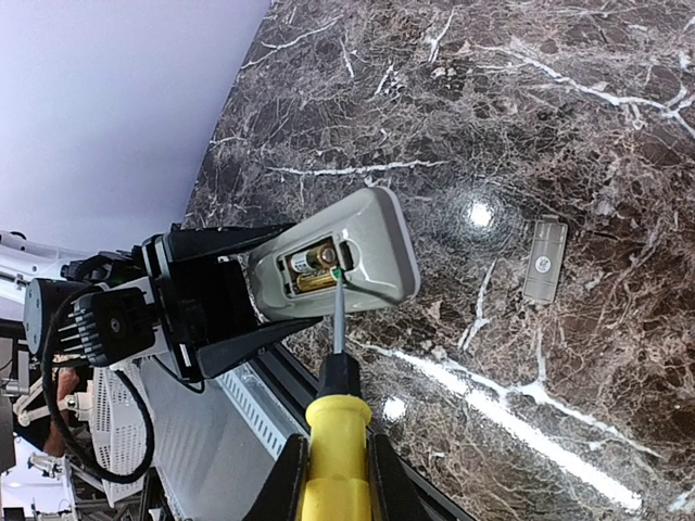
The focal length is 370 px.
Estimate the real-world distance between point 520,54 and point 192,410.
0.655 meters

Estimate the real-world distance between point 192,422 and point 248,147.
0.464 meters

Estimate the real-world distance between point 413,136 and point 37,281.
0.338 meters

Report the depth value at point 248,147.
0.559 meters

